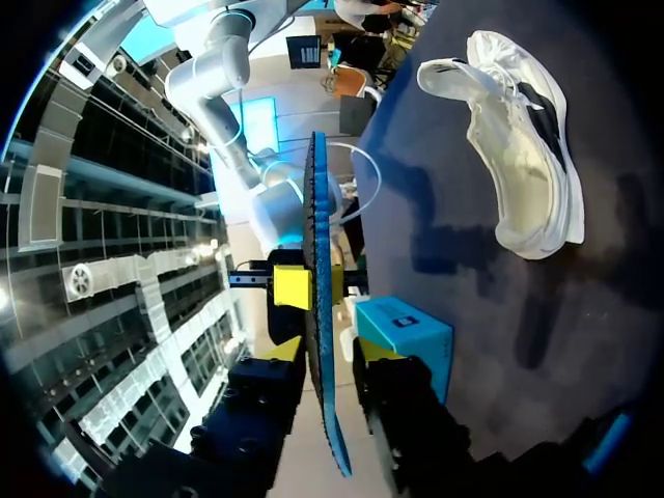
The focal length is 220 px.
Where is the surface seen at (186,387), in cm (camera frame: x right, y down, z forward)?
(-324.7, 301.0, 346.9)

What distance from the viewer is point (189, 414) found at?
3224 mm

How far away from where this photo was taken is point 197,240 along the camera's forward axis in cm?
556.8

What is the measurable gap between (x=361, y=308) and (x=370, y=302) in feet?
0.212

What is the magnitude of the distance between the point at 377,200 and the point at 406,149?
293 mm

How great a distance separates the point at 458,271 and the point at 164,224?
5.875 metres

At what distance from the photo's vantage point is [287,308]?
21.4 centimetres

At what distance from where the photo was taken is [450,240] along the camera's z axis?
0.391 m

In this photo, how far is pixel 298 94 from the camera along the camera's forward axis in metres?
1.911

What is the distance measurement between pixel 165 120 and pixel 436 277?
20.541 ft

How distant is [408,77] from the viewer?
377mm

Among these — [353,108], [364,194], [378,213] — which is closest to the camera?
[378,213]

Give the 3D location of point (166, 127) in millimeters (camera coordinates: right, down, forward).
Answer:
(-4091, -3175, 3634)

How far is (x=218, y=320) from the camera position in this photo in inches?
218.09

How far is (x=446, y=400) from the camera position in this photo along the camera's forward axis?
15.61 inches

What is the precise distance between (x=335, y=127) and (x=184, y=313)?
17.255ft

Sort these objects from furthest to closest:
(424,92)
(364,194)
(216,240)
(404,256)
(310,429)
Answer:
(216,240) > (310,429) > (364,194) > (404,256) > (424,92)

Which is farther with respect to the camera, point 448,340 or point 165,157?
point 165,157

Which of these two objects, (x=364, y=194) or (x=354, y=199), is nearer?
(x=364, y=194)

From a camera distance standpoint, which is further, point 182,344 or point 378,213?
point 182,344

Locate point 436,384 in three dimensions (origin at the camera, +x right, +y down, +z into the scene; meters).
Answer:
(0.243, 0.298, 0.395)

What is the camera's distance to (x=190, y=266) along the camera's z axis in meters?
4.980

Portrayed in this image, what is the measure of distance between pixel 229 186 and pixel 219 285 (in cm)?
525.8
